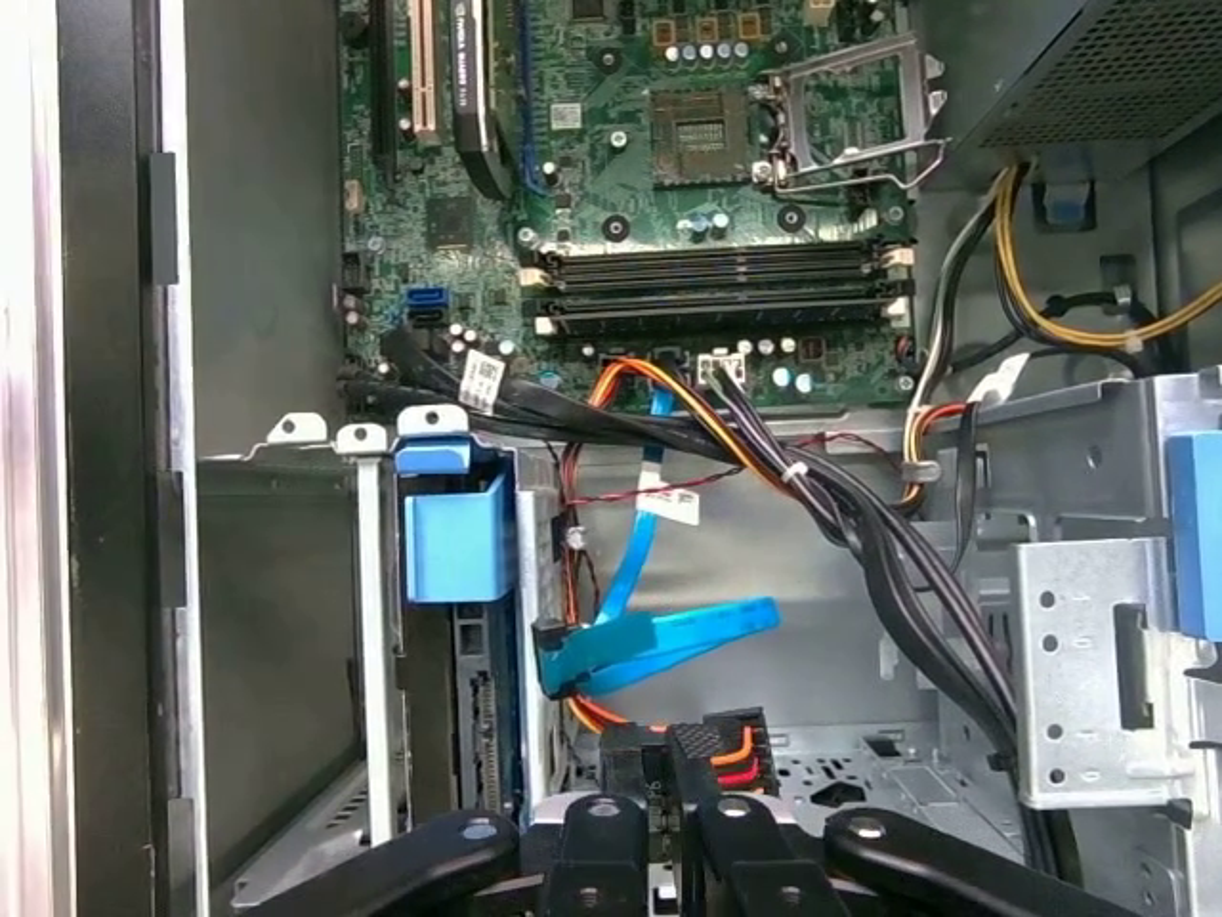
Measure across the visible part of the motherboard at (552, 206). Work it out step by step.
True size ≈ 24.2 cm
Edges: (344, 206), (909, 206)
Size in pixels = 909 - 344 = 565 px
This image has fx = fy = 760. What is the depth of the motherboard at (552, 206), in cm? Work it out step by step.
Depth = focal length · true size / size in pixels = 760 · 24.2 / 565 = 32.6 cm
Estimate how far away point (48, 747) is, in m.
0.351
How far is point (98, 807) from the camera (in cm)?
16.9
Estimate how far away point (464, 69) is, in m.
0.260
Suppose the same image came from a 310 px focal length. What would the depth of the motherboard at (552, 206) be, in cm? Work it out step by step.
Depth = focal length · true size / size in pixels = 310 · 24.2 / 565 = 13.3 cm
